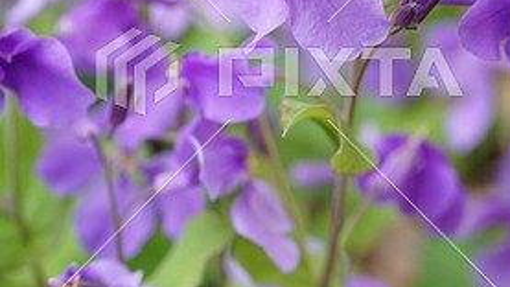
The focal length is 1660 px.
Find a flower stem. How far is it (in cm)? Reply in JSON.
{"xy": [284, 186], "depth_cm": 30.6}
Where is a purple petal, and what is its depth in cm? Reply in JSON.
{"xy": [336, 8], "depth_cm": 26.4}
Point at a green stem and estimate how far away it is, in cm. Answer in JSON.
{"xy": [19, 195], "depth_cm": 33.9}
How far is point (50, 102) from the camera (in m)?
0.285
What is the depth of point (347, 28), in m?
0.263
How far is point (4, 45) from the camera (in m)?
0.280
